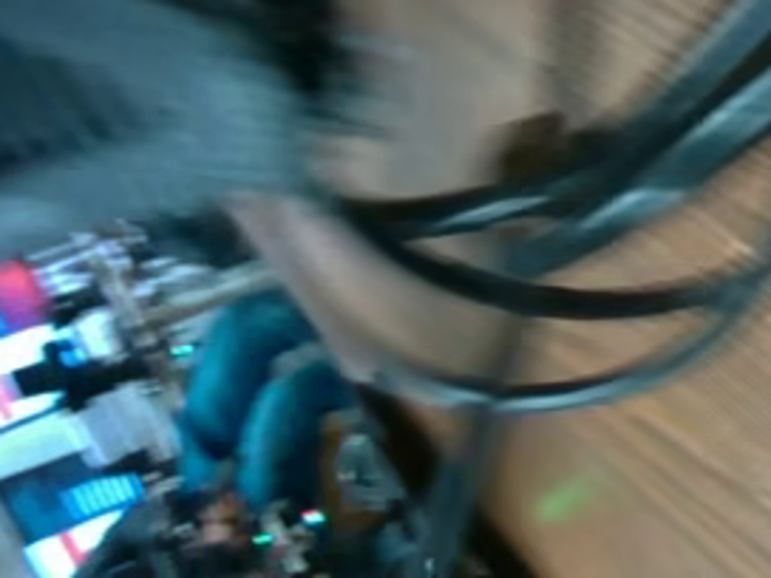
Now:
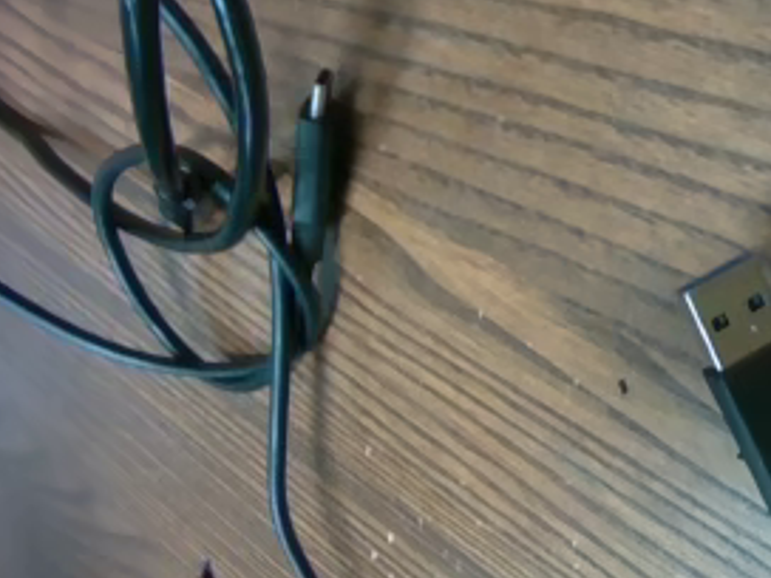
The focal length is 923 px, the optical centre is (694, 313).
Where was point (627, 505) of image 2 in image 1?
out of view
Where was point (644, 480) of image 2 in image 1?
out of view
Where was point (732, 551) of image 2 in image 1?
out of view
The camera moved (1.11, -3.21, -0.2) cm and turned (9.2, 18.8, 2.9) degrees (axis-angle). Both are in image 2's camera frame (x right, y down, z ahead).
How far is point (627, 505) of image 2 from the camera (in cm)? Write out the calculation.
Same point in image 1: out of view, so can't triangulate
Depth ≈ 17.0 cm
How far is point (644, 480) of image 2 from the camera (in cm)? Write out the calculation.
Same point in image 1: out of view, so can't triangulate
Depth ≈ 16.5 cm
